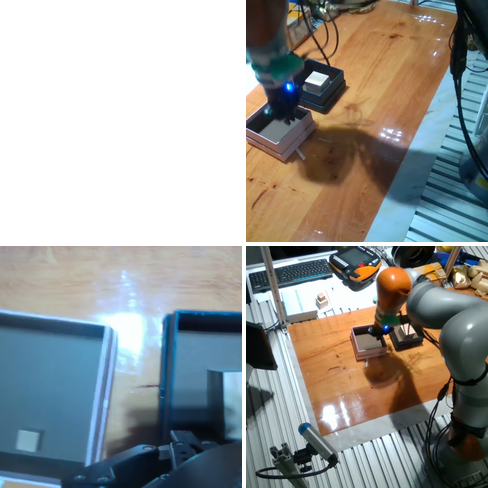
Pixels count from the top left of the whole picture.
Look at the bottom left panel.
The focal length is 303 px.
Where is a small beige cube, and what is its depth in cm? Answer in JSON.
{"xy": [29, 441], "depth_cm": 30.8}
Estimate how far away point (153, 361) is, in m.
0.337
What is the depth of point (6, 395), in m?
0.331
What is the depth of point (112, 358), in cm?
31.9
